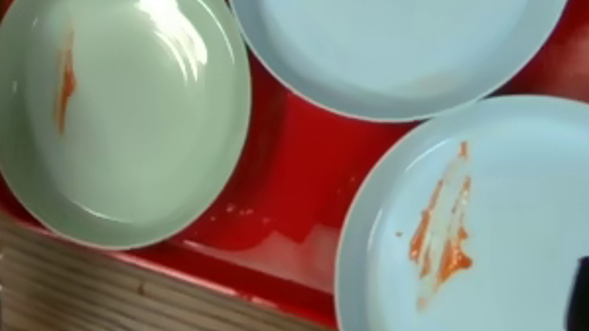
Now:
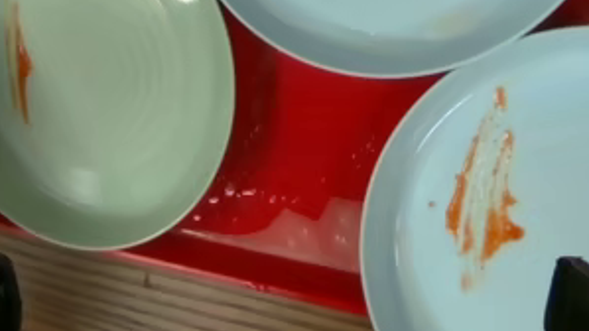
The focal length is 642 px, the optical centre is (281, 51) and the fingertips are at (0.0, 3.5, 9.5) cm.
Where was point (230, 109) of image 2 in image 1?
[241, 137]
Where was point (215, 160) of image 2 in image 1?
[222, 179]
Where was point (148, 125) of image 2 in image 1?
[167, 147]
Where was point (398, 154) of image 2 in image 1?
[376, 187]
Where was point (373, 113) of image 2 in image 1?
[357, 154]
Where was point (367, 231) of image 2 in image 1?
[342, 255]
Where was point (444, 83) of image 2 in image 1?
[418, 131]
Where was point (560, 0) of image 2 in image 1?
[515, 72]
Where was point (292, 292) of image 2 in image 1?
[272, 304]
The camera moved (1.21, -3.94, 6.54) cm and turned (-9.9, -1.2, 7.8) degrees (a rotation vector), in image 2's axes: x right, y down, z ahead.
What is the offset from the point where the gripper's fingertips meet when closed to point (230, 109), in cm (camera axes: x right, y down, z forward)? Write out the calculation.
Match in image 1: (241, 137)
Lens distortion: small
Corrected for the turn = (241, 137) rotated by (9.9, 1.2, -7.8) degrees = (259, 30)
Parallax in y = 30 − 109 = -79 px
Pixels from centre = 30 − 51 = -21 px
Depth = (focal length × move down − pixels from centre × move ahead) / parallax = (642 × (-3.94) − (-21) × 6.54) / (-79) = (-2529.48 − (-137.34)) / (-79) = -2392.14 / (-79) = 30.3 cm
Right of the camera = (x − centre x) × depth / focal length = (230 − 281) × 30.3 / 642 = -2.4 cm
Down from the camera = (y − centre y) × depth / focal length = (109 − 51) × 30.3 / 642 = 2.7 cm
From the fingertips = (right, down, depth) − fingertips = (-2.4, 2.7, 30.3) − (0.0, 3.5, 9.5) = (-2.4, -0.8, 20.8) cm
Is that point where the fingertips would close? no
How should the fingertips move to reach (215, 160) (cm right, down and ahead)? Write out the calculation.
Match in image 1: (222, 179)
Lens distortion: small
Corrected for the turn = (222, 179) rotated by (9.9, 1.2, -7.8) degrees = (247, 72)
Parallax in y = 72 − 160 = -88 px
Pixels from centre = 72 − 51 = 21 px
Depth = (focal length × move down − pixels from centre × move ahead) / parallax = (642 × (-3.94) − 21 × 6.54) / (-88) = (-2529.48 − 137.34) / (-88) = -2666.82 / (-88) = 30.3 cm
Right of the camera = (x − centre x) × depth / focal length = (215 − 281) × 30.3 / 642 = -3.1 cm
Down from the camera = (y − centre y) × depth / focal length = (160 − 51) × 30.3 / 642 = 5.1 cm
From the fingertips = (right, down, depth) − fingertips = (-3.1, 5.1, 30.3) − (0.0, 3.5, 9.5) = (-3.1, 1.6, 20.8) cm
Is that point where the fingertips would close? no
